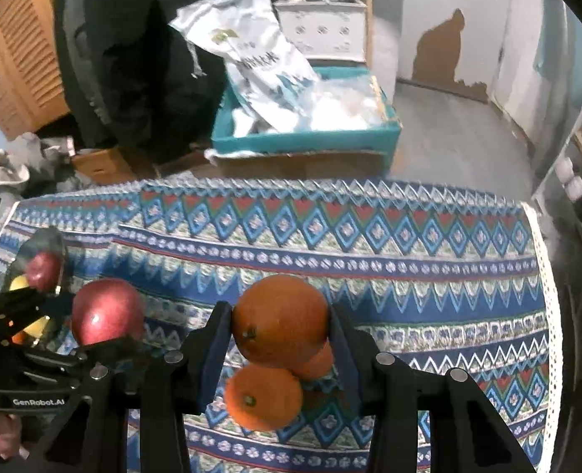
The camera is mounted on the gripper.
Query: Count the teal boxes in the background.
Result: One
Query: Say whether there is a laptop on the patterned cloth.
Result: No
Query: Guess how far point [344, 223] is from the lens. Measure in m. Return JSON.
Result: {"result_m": 0.29}
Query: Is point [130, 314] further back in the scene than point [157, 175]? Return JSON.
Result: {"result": false}
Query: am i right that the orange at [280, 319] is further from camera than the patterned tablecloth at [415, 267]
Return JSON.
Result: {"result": false}
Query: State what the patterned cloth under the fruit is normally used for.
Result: Covering a table
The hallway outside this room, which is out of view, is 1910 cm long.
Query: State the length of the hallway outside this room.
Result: The hallway is 1910 cm long.
